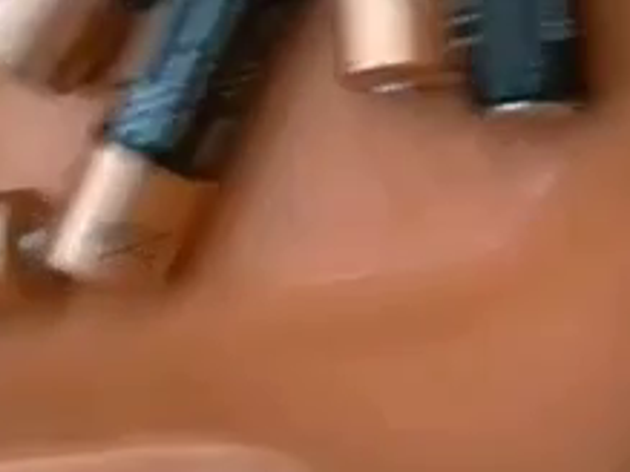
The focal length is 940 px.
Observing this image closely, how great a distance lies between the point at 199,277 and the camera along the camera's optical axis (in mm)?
128

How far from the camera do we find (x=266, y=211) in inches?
4.93

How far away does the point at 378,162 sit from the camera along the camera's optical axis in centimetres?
12.0

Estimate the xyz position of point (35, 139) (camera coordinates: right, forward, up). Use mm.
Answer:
(-36, 136, 12)

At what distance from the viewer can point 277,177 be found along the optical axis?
12.5 cm

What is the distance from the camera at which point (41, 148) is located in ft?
0.444

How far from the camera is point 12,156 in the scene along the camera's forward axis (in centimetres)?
13.7

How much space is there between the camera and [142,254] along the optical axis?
0.411 feet

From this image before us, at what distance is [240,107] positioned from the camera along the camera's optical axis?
0.410ft

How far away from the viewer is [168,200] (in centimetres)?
12.4
